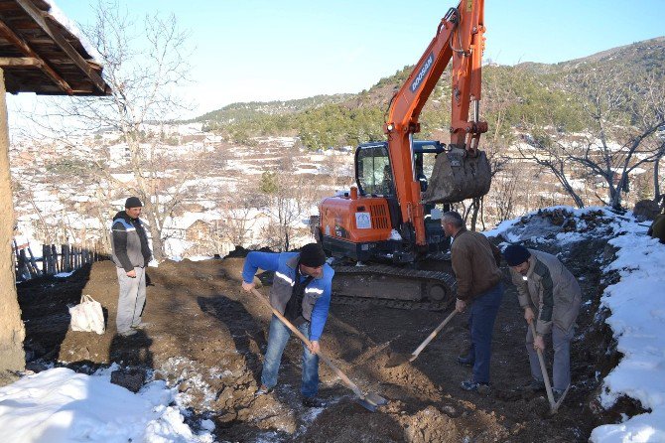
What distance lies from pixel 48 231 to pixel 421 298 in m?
10.3

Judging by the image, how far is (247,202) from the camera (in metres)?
24.1

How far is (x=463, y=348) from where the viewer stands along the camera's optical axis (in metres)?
6.14

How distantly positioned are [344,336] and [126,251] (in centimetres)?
309

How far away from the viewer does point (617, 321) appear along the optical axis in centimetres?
514

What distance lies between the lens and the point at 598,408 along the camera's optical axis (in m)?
3.84

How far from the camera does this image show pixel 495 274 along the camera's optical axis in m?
4.96

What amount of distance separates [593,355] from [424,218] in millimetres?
3431

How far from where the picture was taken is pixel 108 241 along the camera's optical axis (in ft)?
42.0

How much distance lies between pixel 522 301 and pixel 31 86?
6.12 meters

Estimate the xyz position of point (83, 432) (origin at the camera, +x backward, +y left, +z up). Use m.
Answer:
(-3.41, 1.70, -1.44)

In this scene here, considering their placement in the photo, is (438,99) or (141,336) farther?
(438,99)

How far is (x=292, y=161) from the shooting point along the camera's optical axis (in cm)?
3691

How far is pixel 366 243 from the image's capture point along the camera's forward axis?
8.44 metres

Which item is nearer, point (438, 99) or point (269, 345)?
point (269, 345)

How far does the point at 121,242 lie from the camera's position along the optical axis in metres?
6.25

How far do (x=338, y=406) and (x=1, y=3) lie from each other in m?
4.59

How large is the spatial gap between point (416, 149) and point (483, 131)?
72.3 inches

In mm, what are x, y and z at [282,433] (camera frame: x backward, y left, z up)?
(-4383, 440, -1862)

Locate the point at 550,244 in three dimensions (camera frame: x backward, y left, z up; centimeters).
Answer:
(-1257, -549, -59)

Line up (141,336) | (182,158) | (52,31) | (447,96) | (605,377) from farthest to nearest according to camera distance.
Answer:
1. (447,96)
2. (182,158)
3. (141,336)
4. (52,31)
5. (605,377)

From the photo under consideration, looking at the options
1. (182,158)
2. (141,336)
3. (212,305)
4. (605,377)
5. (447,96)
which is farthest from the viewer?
(447,96)
